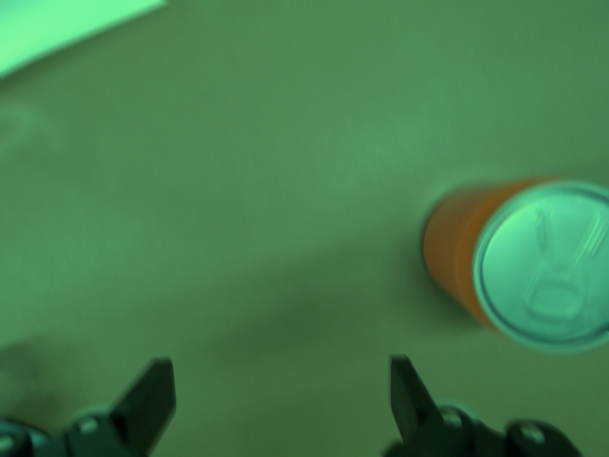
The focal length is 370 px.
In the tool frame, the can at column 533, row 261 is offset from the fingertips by 241 mm to the right, 3 mm up and 205 mm forward.
